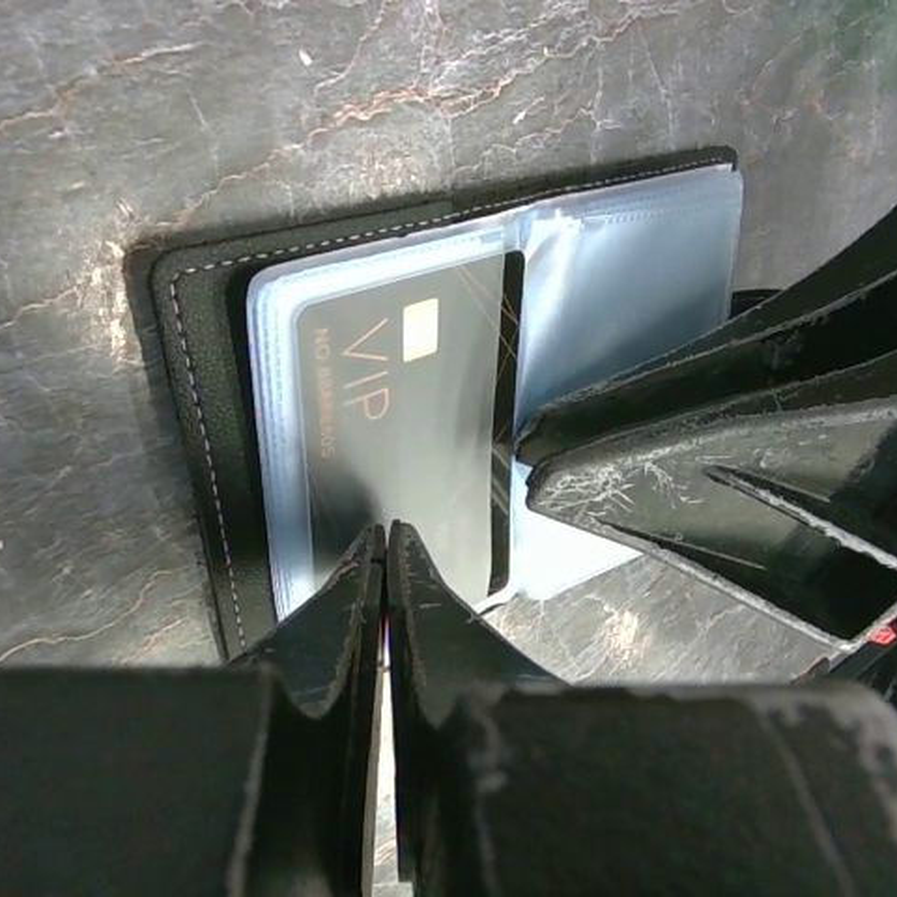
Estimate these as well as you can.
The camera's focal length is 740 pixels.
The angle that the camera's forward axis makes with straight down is 45°.
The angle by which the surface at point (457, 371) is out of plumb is 87°.
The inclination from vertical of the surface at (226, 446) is 85°.
